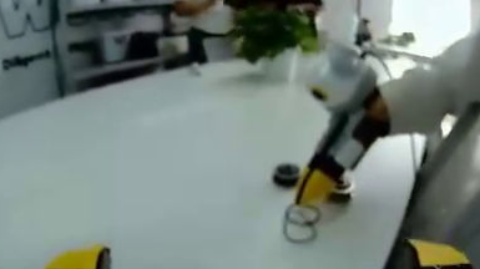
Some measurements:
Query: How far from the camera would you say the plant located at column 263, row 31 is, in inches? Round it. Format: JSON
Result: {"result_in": 37}
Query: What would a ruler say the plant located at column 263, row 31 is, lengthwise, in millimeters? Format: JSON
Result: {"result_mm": 291}
